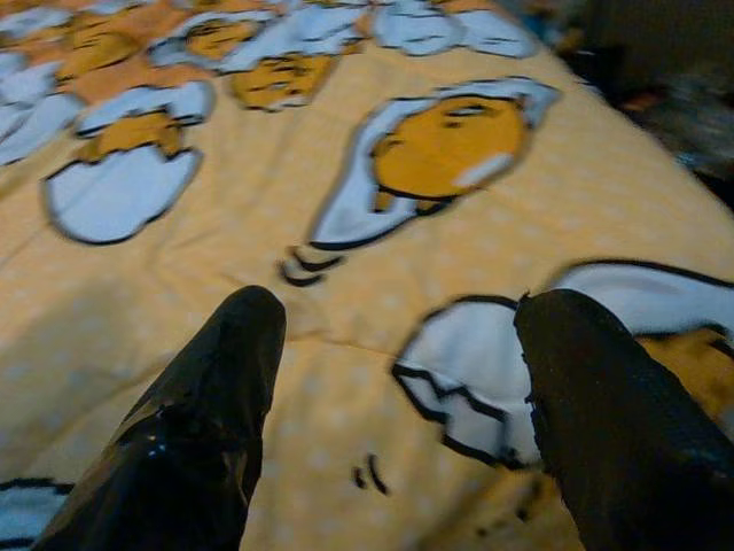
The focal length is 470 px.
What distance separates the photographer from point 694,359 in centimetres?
30.4

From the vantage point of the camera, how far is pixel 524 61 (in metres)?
0.48

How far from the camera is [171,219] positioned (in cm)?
37.3

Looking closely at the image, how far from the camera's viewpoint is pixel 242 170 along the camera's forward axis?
0.40 meters

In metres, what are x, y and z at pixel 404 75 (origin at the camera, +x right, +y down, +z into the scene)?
(0.038, -0.202, 0.476)

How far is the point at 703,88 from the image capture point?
91.7cm

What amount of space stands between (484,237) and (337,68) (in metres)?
0.29

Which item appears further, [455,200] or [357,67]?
[357,67]

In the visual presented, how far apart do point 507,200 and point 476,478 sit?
0.19 m

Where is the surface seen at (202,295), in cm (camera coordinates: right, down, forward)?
(-11.3, 1.7, 31.8)

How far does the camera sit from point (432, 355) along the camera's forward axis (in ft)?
0.96

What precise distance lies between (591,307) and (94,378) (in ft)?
0.99

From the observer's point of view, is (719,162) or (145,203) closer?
(145,203)

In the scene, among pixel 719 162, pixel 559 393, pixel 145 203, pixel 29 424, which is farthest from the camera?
pixel 719 162

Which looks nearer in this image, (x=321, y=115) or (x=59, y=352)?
(x=59, y=352)

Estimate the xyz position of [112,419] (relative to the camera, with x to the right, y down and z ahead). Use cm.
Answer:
(-15.6, 9.1, 28.3)

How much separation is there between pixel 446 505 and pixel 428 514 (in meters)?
0.01

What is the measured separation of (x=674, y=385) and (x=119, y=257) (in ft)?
1.21

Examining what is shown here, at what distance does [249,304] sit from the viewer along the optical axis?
0.09 m

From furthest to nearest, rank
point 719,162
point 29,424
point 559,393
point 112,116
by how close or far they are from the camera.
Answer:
point 719,162
point 112,116
point 29,424
point 559,393

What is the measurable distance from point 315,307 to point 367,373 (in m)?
0.06

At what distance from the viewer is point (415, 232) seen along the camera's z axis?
1.094 ft

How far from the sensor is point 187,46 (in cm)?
62.0
